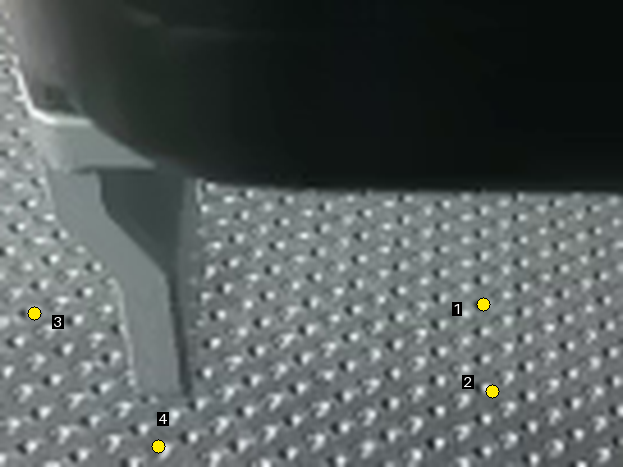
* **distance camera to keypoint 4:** 0.55 meters
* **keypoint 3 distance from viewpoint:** 0.60 meters
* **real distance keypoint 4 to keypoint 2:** 0.15 meters
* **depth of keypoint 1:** 0.65 meters
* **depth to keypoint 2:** 0.60 meters
